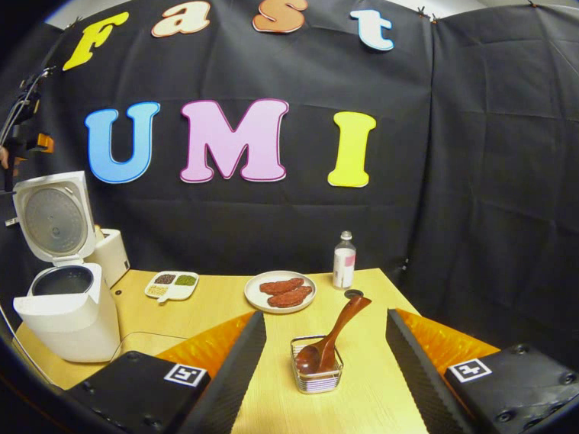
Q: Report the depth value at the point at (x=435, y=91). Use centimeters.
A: 81.6
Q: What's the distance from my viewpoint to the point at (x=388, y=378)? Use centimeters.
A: 33.1
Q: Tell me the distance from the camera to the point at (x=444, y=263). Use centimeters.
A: 82.2
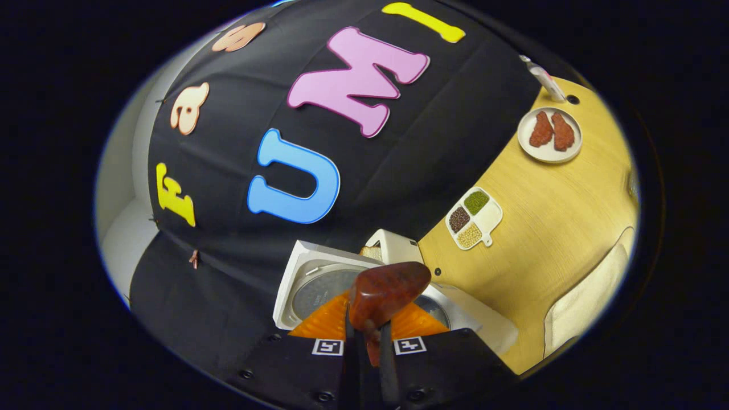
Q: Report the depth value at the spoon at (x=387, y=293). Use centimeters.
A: 7.3
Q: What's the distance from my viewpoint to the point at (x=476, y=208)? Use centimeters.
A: 43.4
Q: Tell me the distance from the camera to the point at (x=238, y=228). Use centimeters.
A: 56.1
